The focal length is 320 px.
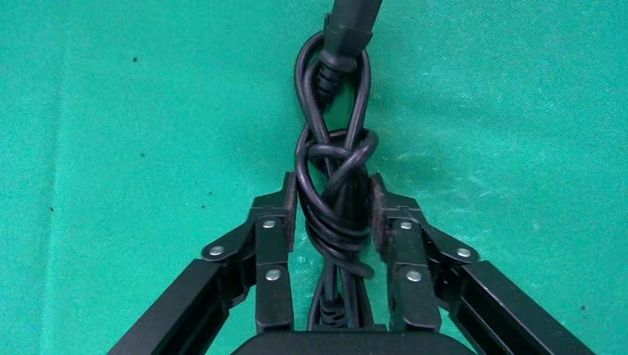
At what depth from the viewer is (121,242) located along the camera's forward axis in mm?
207

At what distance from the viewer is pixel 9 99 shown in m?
0.193

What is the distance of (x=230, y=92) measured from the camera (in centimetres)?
18.3

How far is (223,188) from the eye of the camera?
0.640 feet

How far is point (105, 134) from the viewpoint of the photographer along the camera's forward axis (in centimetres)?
19.3

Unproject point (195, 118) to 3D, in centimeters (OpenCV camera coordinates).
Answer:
(-6.9, -3.7, 18.8)

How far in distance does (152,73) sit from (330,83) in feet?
0.348

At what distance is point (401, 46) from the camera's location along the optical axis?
173mm

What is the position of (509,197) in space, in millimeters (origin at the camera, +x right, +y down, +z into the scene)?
(112, 9, 185)

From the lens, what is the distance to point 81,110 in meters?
0.191

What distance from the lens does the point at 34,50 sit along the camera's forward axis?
0.186 meters

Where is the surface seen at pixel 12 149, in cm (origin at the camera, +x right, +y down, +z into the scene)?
(-18.8, -2.0, 19.9)

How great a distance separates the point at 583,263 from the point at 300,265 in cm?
17.0

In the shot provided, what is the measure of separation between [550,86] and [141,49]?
227mm

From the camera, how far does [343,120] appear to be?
0.173 metres

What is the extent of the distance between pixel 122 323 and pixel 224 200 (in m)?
0.119

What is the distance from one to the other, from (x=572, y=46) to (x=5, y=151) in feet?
1.098

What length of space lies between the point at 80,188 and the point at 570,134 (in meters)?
0.293
